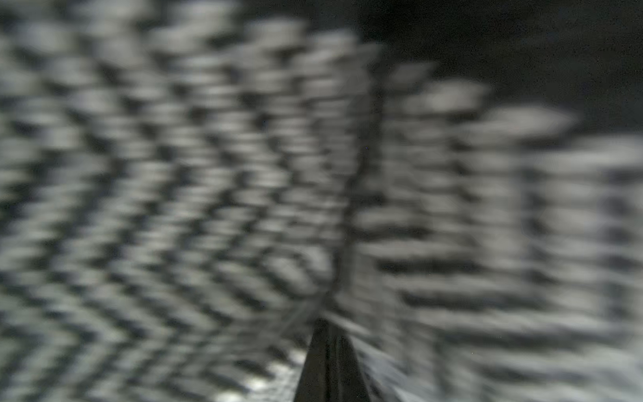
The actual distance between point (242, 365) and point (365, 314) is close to 4.6 cm.
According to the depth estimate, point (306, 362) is 7.7 cm from the camera.
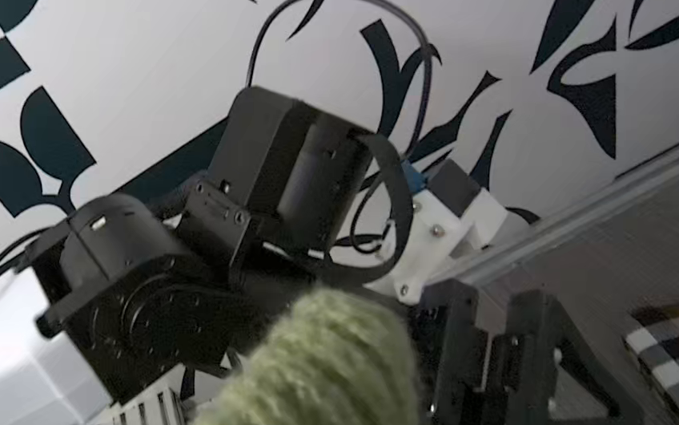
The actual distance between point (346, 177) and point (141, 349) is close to 11.4 cm.
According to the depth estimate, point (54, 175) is 47.2 cm from the camera.
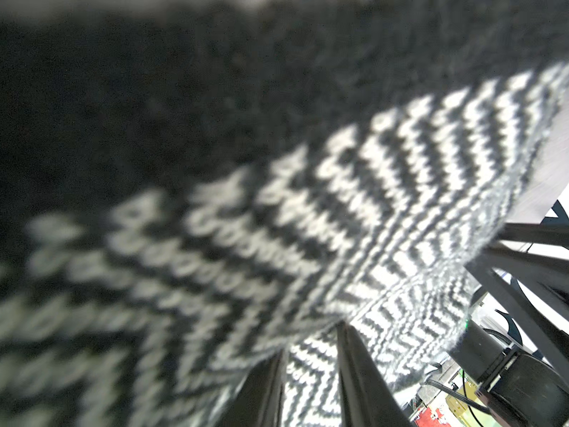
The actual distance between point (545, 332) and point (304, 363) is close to 12.7 cm.
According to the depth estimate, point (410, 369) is 15.3 cm from the camera.
